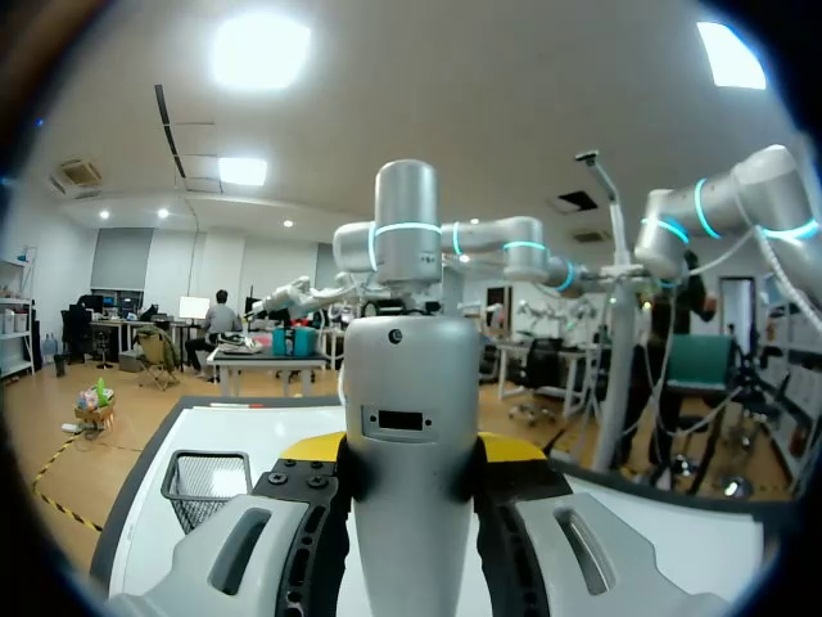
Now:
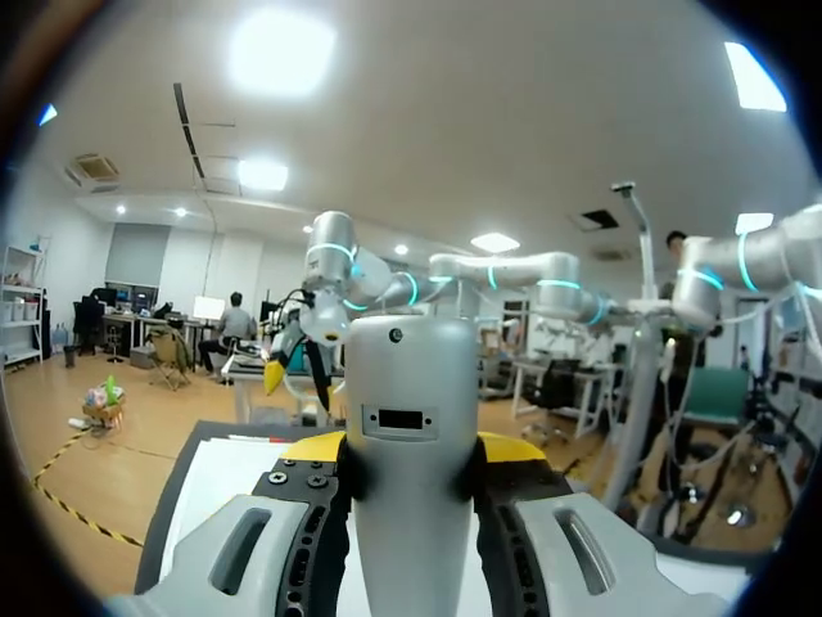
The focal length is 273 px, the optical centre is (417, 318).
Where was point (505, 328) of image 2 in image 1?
[489, 313]
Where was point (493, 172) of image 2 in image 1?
[469, 158]
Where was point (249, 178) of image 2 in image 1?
[230, 174]
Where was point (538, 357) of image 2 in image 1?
[522, 339]
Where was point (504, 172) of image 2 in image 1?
[479, 157]
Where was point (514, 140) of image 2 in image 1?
[487, 125]
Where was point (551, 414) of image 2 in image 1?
[538, 395]
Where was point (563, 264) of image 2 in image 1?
[528, 226]
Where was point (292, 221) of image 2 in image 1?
[272, 216]
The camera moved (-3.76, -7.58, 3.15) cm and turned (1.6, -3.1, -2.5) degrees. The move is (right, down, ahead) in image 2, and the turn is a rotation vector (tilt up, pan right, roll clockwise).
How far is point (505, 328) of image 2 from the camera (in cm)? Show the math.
In image 1: (489, 313)
Lens distortion: small
Without the rotation = (489, 313) rotated by (-1.6, 3.1, 2.5) degrees = (505, 324)
Parallax in y = 324 - 328 = -4 px, too small to triangulate
Depth by eye ≈ 511.5 cm
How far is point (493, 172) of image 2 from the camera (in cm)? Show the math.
In image 1: (469, 158)
Lens distortion: too large to triangulate
Depth by eye ≈ 231.6 cm
